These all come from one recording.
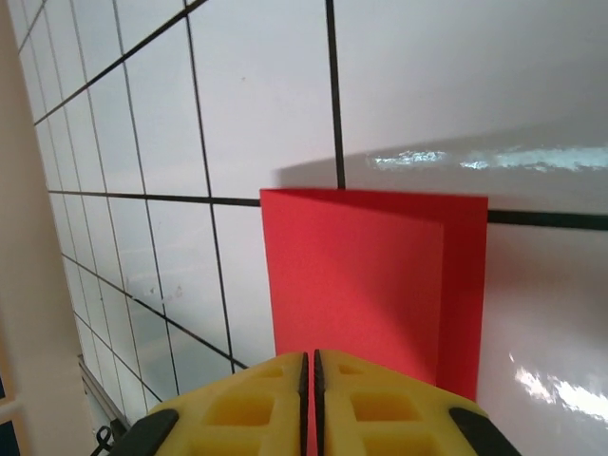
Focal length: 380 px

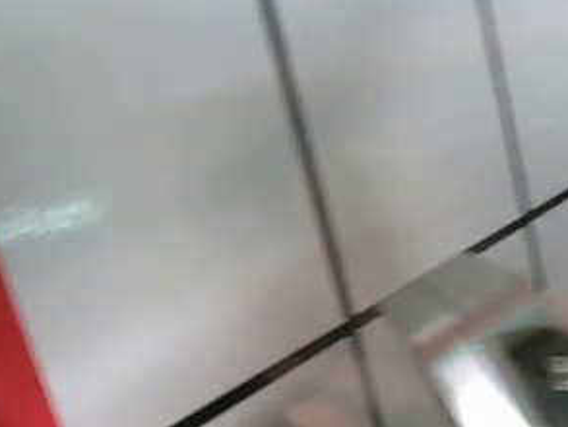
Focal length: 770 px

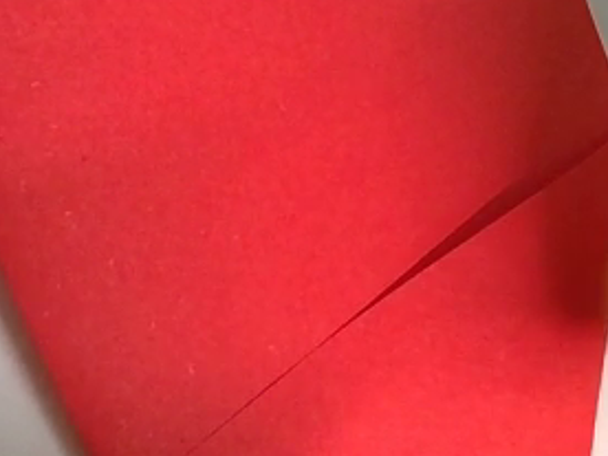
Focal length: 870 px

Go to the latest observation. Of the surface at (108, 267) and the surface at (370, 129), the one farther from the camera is the surface at (370, 129).
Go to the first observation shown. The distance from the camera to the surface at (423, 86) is 4.3 in.
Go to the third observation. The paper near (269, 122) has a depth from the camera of 3.8 in.
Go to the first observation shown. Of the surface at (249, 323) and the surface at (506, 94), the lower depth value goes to the surface at (506, 94).
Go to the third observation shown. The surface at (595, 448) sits 4.9 in from the camera.
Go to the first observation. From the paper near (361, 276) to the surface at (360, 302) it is 0.3 in.
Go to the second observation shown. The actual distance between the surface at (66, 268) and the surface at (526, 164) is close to 7.0 in.
